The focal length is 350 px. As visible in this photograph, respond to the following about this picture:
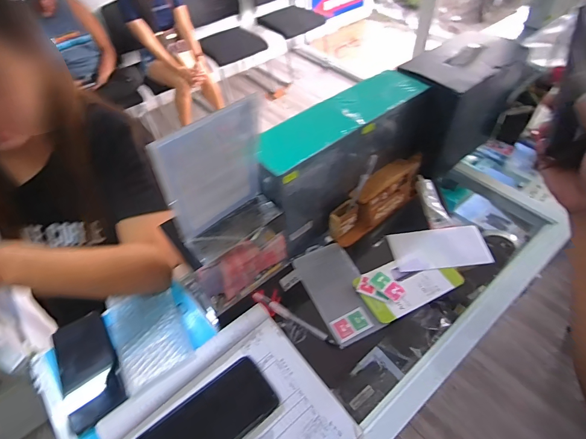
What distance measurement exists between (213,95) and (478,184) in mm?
2134

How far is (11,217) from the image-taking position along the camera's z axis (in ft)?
1.949

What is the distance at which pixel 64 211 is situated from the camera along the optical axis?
2.011ft

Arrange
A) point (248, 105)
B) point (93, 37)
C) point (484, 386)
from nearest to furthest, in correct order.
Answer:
point (248, 105), point (484, 386), point (93, 37)

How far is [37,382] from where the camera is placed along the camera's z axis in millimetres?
491

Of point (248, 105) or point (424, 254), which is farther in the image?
point (424, 254)

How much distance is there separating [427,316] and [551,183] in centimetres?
40.1

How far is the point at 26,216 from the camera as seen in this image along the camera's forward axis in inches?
23.64

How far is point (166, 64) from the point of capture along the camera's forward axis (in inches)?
85.46

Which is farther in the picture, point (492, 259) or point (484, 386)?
point (484, 386)

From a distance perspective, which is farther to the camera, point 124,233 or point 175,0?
point 175,0

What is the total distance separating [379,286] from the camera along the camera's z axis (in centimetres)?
55.2

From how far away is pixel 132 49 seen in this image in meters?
2.357

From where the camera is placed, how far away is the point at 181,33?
2.175 m

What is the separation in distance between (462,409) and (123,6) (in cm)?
264.9

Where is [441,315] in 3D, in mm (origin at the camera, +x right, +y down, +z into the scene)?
(314, 202, 742)

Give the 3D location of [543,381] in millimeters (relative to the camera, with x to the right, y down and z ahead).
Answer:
(904, 584, 1269)

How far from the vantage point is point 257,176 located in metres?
0.493

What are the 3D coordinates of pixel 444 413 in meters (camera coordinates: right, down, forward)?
(0.550, 0.703, 1.276)

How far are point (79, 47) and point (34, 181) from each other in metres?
1.899

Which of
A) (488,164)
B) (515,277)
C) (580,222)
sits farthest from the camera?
(488,164)

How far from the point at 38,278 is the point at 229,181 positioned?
0.846ft

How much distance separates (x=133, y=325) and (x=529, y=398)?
144.0cm
